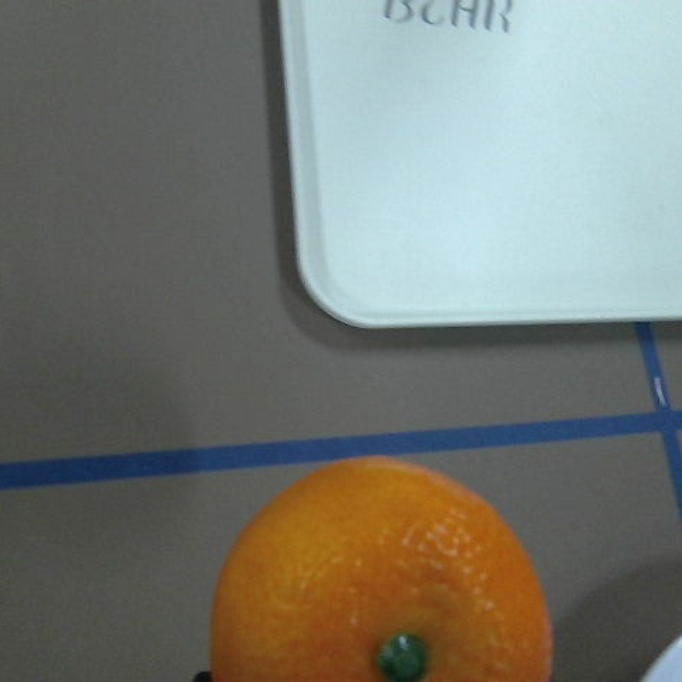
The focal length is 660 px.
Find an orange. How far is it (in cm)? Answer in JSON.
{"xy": [377, 574], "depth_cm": 12.4}
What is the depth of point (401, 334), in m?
0.308
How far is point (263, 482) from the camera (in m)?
0.271
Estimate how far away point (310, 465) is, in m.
0.279
